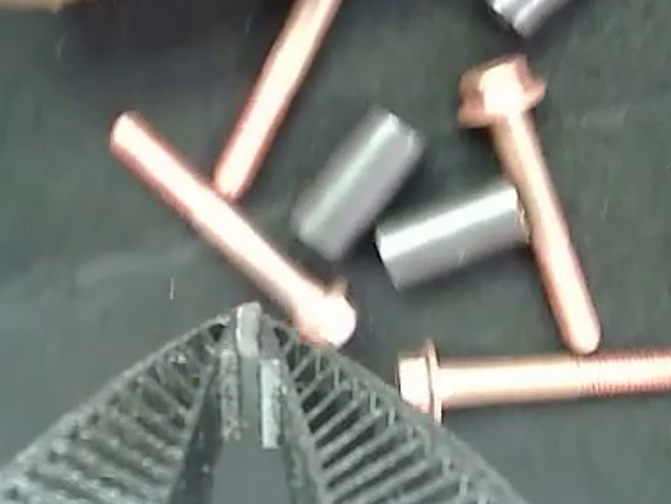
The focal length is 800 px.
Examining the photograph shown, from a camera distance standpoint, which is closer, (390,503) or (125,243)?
(390,503)

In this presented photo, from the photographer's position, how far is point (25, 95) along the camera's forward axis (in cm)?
19.4

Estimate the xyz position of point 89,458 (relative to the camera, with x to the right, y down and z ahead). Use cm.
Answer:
(-2.8, 2.4, 9.5)

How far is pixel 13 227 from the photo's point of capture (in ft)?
0.67

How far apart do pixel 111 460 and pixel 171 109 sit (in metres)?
0.12

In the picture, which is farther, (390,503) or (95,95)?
(95,95)

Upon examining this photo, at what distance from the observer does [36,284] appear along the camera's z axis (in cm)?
20.8

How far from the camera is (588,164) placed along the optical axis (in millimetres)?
190

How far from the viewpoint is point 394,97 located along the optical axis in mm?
189

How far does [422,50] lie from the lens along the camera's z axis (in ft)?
0.61

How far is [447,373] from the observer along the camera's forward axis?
197mm

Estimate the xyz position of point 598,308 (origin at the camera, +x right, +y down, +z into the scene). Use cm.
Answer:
(6.6, 1.4, 20.1)

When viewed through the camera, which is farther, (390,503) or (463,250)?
(463,250)

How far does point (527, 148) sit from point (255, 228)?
6.7cm

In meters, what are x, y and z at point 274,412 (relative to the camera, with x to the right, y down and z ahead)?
(-0.009, 0.024, 0.122)

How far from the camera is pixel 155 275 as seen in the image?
205mm

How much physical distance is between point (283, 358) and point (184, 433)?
0.97 inches

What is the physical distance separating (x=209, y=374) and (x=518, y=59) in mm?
104

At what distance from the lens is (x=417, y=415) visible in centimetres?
10.5

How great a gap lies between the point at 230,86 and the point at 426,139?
0.159 ft

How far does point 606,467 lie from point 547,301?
4.9 centimetres
